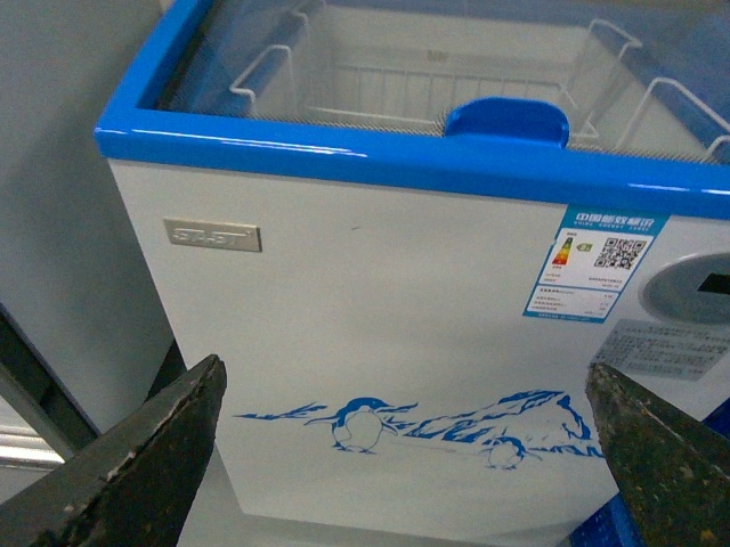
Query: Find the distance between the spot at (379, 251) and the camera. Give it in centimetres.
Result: About 33.0 cm from the camera.
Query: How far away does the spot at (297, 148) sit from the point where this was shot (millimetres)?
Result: I'd estimate 282 mm.
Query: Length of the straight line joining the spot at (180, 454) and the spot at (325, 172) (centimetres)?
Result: Around 23.2 cm, point to point.
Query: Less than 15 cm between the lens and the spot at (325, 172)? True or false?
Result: False
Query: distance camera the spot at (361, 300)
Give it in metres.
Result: Its depth is about 0.363 m.
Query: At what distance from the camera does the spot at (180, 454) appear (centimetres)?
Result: It's 8.0 cm away.
